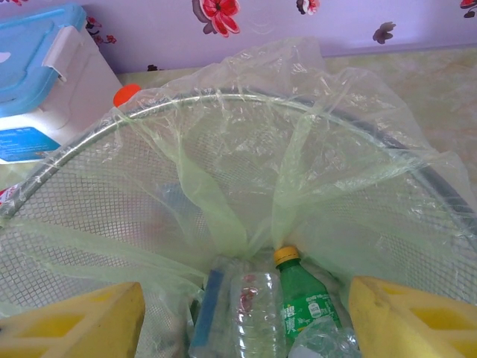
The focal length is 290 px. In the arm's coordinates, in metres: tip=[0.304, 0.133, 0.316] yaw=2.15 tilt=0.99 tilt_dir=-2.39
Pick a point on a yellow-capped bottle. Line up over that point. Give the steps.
Yellow-capped bottle: pixel (299, 302)
Spot straight below the gripper: (305, 330)
Offset right in the picture ≈ -0.004 m
Offset up in the picture ≈ 0.029 m
Picture right, in the arm's axes = (cos(yaw), sin(yaw)) = (cos(2.15), sin(2.15)) = (-0.547, 0.837)
Picture up, in the arm's axes = (-sin(yaw), cos(yaw)) = (-0.837, -0.547)
Move = offset right · picture right + offset up · picture up = -0.004 · (-0.547, 0.837) + 0.029 · (-0.837, -0.547) = (-0.022, -0.019) m
New position = tip + move = (0.304, 0.133) + (-0.022, -0.019) = (0.282, 0.114) m
Length of the move = √((-0.022)² + (-0.019)²) = 0.029 m
Already lined up (within 0.02 m)? 0.029 ≥ 0.02, so no
